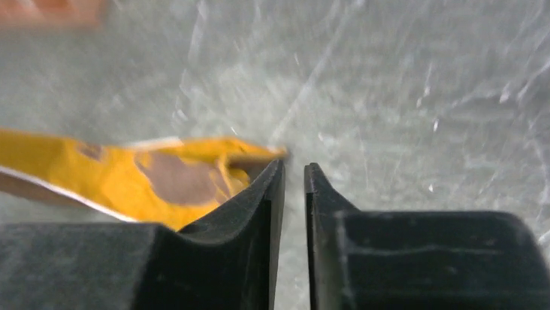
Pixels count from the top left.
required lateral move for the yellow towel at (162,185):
left
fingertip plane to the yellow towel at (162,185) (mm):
132
